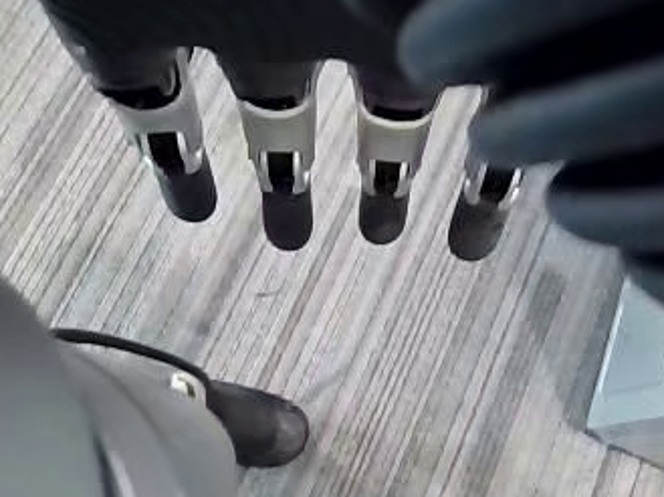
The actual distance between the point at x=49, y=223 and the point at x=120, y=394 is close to 47.8 cm.
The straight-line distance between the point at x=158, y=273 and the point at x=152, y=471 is 44.9 cm.
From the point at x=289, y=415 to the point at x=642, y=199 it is 48.5 cm.
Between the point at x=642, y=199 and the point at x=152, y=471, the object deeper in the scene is the point at x=152, y=471.
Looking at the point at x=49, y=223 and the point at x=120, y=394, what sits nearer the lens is the point at x=120, y=394.
